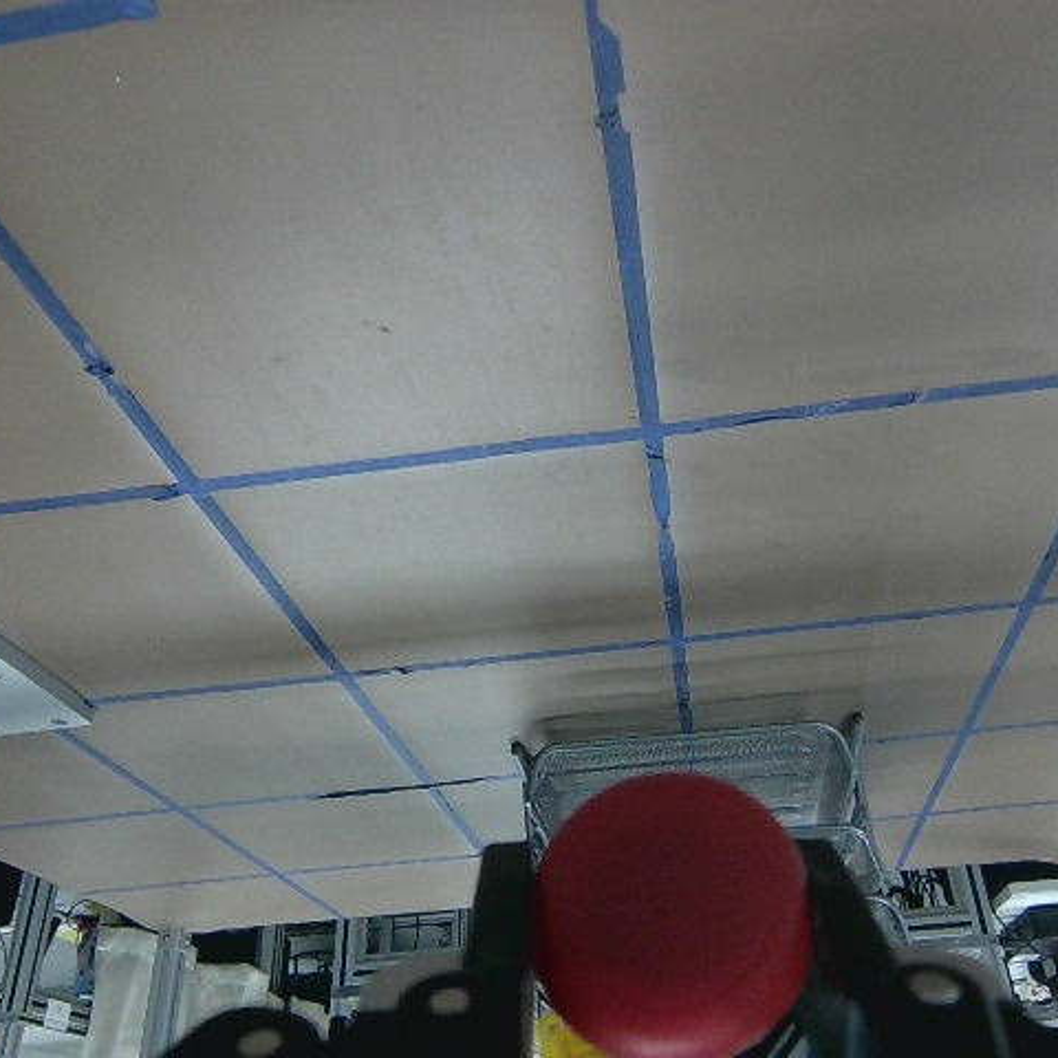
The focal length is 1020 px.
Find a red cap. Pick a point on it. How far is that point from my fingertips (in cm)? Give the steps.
Where the fingertips would meet: pixel (655, 898), depth ≈ 16.0 cm
Red cap: pixel (671, 882), depth ≈ 13.1 cm
Ahead = object depth − fingertip depth = 13.1 − 16.0 = -2.9 cm
Right of the fingertips ≈ 0.0 cm
Down from the fingertips ≈ -1.3 cm
Straight-line distance = √(ahead² + right² + down²) = √((-2.9)² + 0.0² + (-1.3)²) = 3.2 cm
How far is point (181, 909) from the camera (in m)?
1.28
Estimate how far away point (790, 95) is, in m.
0.36
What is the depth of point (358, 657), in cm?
71.6
